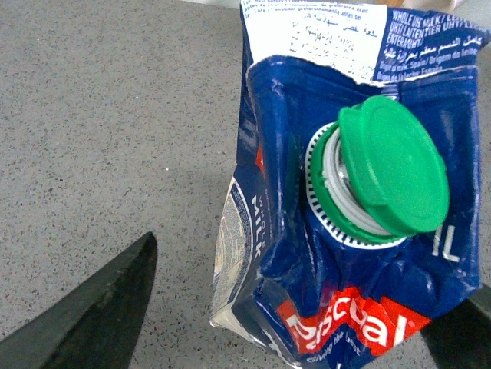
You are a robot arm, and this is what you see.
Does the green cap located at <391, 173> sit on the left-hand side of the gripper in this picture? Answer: No.
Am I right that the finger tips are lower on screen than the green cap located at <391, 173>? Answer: Yes.
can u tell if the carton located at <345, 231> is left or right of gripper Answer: right
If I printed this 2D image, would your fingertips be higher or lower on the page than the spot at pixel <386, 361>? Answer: Higher.
